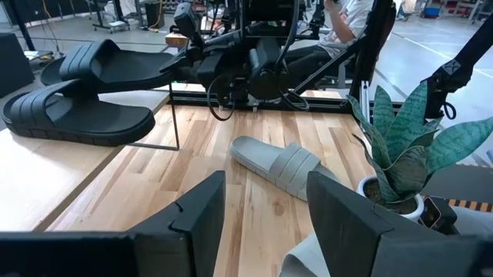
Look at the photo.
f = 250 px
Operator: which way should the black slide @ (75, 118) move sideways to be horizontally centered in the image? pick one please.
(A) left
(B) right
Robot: (B) right
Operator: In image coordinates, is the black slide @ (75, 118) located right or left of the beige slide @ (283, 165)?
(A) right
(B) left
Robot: (B) left
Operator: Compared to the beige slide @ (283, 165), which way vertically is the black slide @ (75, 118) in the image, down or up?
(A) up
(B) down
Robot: (A) up
